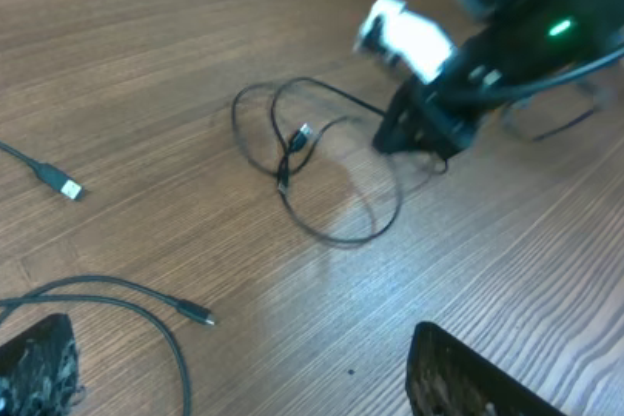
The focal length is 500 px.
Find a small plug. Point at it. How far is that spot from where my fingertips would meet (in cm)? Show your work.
Where the fingertips would meet: pixel (243, 343), depth ≈ 9.5 cm
Small plug: pixel (51, 174), depth ≈ 39.3 cm
Ahead = object depth - fingertip depth = 39.3 - 9.5 = 29.8 cm
Right of the fingertips ≈ -15.4 cm
Down from the fingertips ≈ -2.7 cm
Total distance = sqrt(ahead^2 + right^2 + down^2) = sqrt(29.8^2 + (-15.4)^2 + (-2.7)^2) = 33.7 cm
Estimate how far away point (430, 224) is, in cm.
51.1
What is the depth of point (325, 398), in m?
0.382
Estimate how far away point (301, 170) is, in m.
0.490
